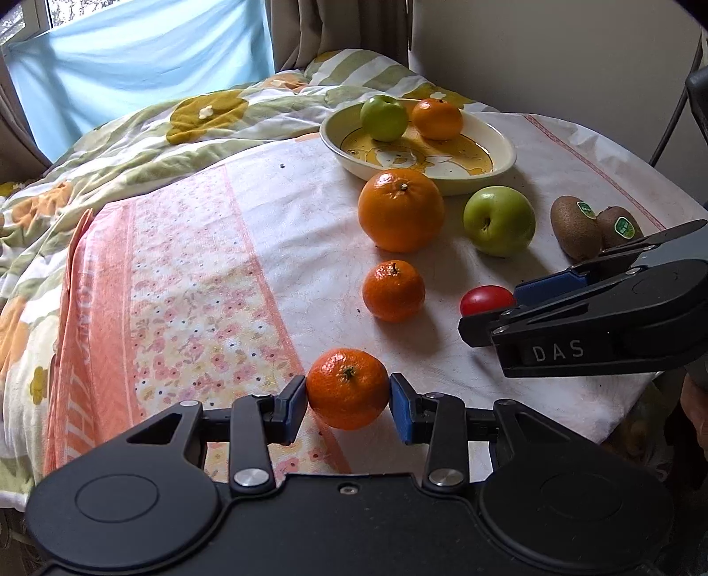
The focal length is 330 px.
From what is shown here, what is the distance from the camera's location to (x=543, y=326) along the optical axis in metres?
0.094

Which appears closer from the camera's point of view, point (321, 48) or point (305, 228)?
point (305, 228)

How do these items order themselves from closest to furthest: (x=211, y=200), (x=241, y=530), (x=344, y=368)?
(x=241, y=530) → (x=344, y=368) → (x=211, y=200)

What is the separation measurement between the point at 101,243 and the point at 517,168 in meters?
0.452

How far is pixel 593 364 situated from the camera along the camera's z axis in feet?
0.256

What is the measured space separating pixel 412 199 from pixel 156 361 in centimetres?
19.6

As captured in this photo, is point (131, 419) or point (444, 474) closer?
point (444, 474)

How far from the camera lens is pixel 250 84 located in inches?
40.47

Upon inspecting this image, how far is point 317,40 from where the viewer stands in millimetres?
942

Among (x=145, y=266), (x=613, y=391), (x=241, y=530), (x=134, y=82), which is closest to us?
(x=241, y=530)

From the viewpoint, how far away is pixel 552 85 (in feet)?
2.276

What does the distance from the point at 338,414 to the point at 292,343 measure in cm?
7.2

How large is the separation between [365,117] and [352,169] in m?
0.082

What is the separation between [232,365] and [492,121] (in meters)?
0.467

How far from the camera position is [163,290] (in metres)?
0.219

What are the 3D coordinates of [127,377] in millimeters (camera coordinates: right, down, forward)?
(-145, 46, 178)

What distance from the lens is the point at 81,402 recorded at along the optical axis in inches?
5.69

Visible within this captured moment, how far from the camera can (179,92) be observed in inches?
41.92

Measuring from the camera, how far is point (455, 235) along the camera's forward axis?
0.245 m

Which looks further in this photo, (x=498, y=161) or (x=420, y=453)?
(x=498, y=161)

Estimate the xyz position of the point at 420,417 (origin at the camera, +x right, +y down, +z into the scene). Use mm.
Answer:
(23, 35, 101)

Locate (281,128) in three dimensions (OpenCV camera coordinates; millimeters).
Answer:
(-166, -441, 719)

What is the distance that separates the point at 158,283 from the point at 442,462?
0.238m
